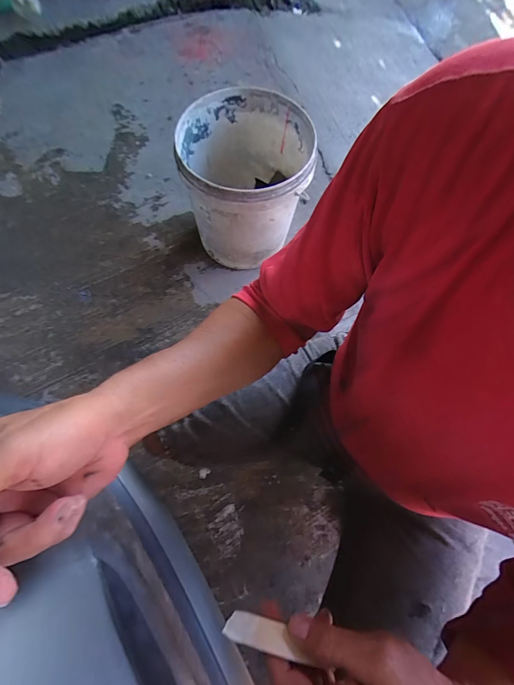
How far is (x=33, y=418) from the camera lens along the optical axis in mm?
207

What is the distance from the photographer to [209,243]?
0.875 meters

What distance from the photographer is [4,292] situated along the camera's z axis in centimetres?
87.6

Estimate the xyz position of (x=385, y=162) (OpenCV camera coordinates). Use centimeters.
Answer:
(8.6, -12.1, 22.6)

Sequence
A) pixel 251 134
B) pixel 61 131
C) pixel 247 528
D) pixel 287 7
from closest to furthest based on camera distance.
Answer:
1. pixel 247 528
2. pixel 251 134
3. pixel 61 131
4. pixel 287 7

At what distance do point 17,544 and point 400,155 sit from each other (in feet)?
1.116

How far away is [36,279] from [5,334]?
0.557ft

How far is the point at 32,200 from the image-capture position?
3.198ft

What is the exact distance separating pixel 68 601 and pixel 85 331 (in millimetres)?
735

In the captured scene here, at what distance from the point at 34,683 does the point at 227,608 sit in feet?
2.006

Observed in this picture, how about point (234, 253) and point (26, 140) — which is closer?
point (234, 253)

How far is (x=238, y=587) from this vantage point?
2.327ft

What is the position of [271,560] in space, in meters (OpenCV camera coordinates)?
(0.030, 0.480, 0.728)

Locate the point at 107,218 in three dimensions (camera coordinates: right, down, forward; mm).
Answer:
(-436, -360, 955)

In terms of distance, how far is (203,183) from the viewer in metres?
0.656

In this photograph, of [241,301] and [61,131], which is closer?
[241,301]

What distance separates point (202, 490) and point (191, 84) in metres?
1.332

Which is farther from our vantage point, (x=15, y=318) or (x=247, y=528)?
(x=15, y=318)

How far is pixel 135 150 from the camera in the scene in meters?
1.066

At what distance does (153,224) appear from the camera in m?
0.976

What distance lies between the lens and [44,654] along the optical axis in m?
0.208

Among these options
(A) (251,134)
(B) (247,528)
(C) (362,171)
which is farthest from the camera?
(A) (251,134)

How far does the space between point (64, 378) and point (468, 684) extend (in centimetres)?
87.3
